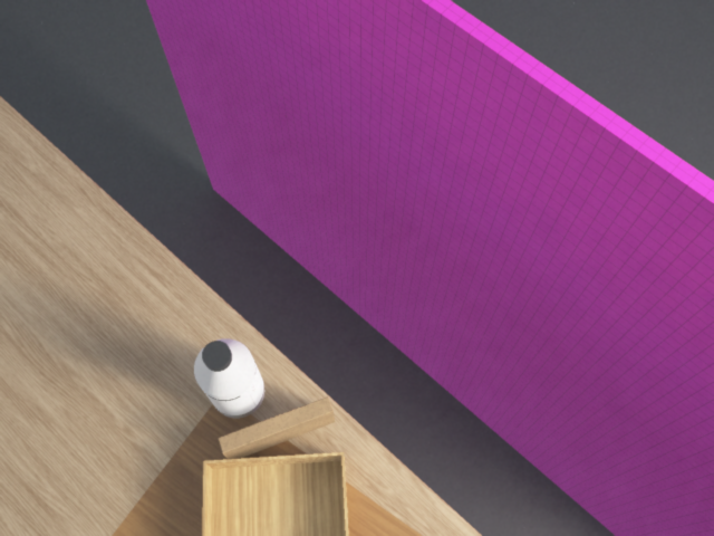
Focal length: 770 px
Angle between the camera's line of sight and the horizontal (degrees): 67
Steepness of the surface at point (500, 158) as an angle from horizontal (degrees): 90
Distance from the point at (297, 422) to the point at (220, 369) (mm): 123
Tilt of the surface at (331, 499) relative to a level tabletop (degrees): 0
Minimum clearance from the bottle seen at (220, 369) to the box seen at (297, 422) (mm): 27
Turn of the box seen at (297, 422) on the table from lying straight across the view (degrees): 21
